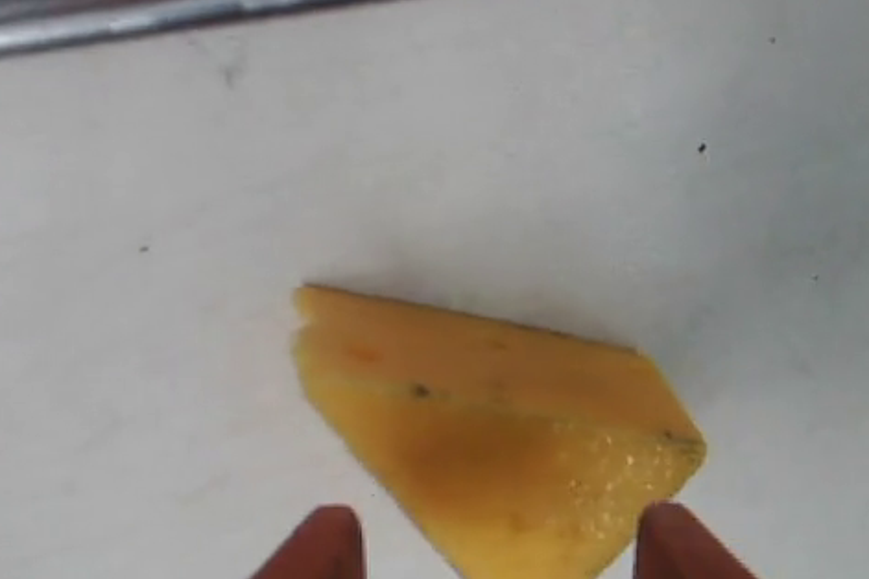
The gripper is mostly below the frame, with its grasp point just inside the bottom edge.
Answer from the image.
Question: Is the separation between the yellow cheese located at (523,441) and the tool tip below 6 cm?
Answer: Yes.

